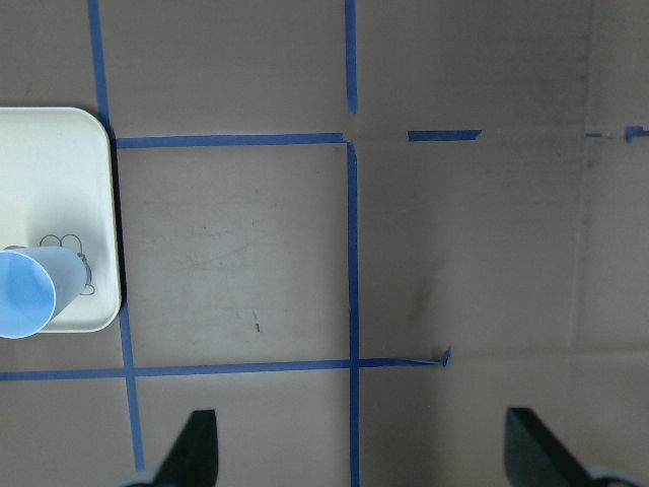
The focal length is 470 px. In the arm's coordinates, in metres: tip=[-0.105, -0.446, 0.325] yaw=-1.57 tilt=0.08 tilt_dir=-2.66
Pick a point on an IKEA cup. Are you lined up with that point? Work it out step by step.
IKEA cup: at (27, 298)
Spot straight below the gripper: (327, 245)
Gap right in the picture ≈ -0.289 m
Gap up in the picture ≈ -0.041 m
Picture right, in the arm's axes = (cos(yaw), sin(yaw)) = (cos(-1.57), sin(-1.57)) = (0.001, -1.000)
Picture up, in the arm's axes = (-sin(yaw), cos(yaw)) = (1.000, 0.001)
Move = gap right × picture right + gap up × picture up = -0.289 × (0.001, -1.000) + (-0.041) × (1.000, 0.001) = (-0.041, 0.289) m
Target = tip + move = (-0.105, -0.446) + (-0.041, 0.289) = (-0.146, -0.157) m
Length of the move = √((-0.041)² + 0.289²) = 0.292 m
Lined up (within 0.02 m)? 0.292 ≥ 0.02, so no
